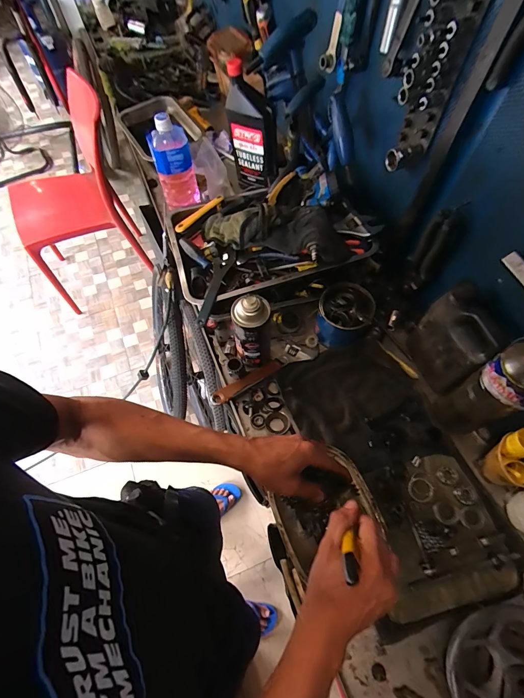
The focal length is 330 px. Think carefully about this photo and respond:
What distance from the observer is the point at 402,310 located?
26.72 inches

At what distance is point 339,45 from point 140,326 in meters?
1.41

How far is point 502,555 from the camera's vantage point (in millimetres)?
482

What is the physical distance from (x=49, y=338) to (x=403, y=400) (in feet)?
5.73

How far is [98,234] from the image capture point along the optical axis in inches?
77.29

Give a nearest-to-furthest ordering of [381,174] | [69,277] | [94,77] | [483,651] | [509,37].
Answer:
[509,37] → [483,651] → [381,174] → [69,277] → [94,77]

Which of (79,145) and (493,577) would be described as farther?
(79,145)

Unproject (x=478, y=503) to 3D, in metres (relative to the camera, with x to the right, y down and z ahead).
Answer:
(0.352, 0.252, 0.512)

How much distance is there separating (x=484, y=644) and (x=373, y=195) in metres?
0.74

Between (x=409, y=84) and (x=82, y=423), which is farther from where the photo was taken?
(x=409, y=84)

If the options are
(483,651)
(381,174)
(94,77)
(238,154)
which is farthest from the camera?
(94,77)

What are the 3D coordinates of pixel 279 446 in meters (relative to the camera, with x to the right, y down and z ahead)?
(0.023, 0.126, 0.411)

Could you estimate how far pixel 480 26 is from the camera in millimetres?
422

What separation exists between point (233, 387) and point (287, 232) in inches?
12.12

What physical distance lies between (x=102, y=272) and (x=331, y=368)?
1700 millimetres

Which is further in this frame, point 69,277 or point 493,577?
point 69,277

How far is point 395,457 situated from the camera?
563 mm

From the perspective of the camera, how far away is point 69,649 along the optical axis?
192 millimetres

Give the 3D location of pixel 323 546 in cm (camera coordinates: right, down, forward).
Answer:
(7.0, 22.4, 35.3)

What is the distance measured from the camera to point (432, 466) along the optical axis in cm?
55.6

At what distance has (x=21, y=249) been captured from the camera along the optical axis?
1965 mm

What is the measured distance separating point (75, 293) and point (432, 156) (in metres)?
1.81

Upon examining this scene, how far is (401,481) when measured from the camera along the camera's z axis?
546mm
